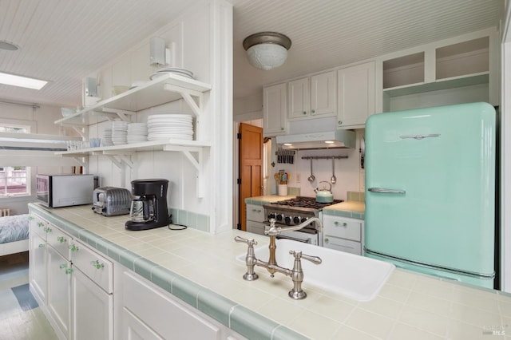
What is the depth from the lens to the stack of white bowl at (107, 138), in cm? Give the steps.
Opposite edges: (106, 128), (107, 146)
Physical span across the line of sight ≈ 15.0 cm
Span in pixels = √((107 − 106)² + (146 − 128)²) = 18 px
Focal length ≈ 260 px
Depth = focal length × physical span ÷ span in pixels = 260 × 15.0 ÷ 18 = 216.7 cm
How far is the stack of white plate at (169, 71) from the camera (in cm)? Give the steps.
Opposite edges: (150, 75), (193, 74)
Physical span across the line of sight ≈ 24.6 cm
Span in pixels = √((193 − 150)² + (75 − 74)²) = 43 px
Depth = focal length × physical span ÷ span in pixels = 260 × 24.6 ÷ 43 = 148.7 cm
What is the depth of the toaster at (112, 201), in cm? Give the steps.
Opposite edges: (92, 201), (131, 201)
Physical span across the line of sight ≈ 31.9 cm
Span in pixels = 131 − 92 = 39 px
Depth = focal length × physical span ÷ span in pixels = 260 × 31.9 ÷ 39 = 212.7 cm
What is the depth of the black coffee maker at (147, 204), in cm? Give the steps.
Opposite edges: (147, 179), (147, 229)
Physical span across the line of sight ≈ 33.9 cm
Span in pixels = 229 − 179 = 50 px
Depth = focal length × physical span ÷ span in pixels = 260 × 33.9 ÷ 50 = 176.3 cm
